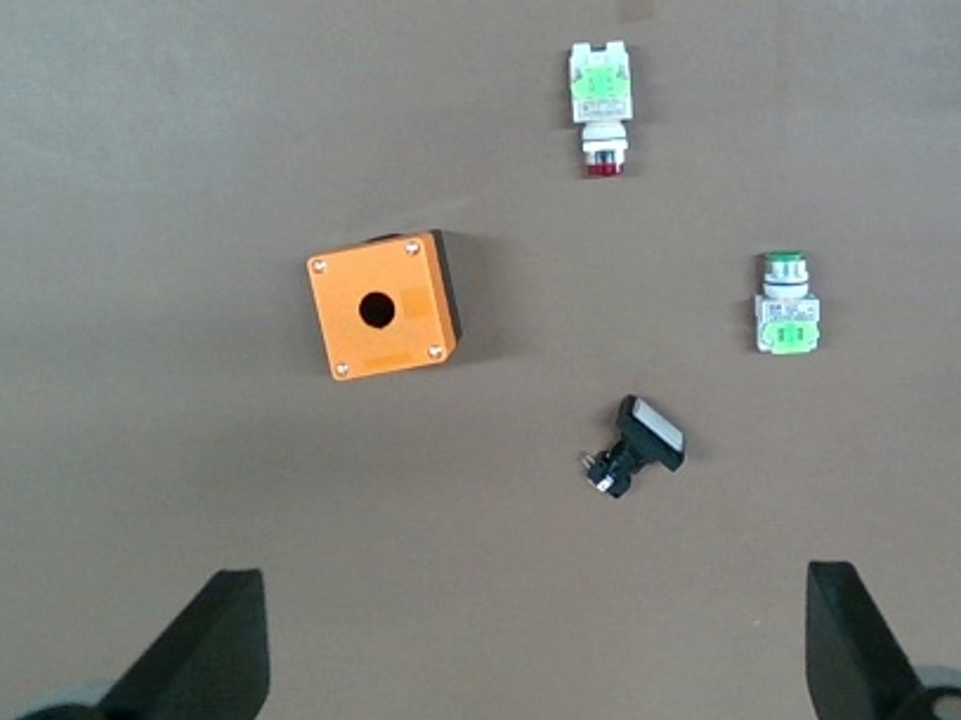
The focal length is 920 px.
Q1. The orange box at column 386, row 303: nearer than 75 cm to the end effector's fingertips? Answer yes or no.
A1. yes

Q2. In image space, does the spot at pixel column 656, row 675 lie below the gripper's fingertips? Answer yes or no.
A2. yes

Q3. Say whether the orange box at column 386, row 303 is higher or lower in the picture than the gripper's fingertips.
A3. higher

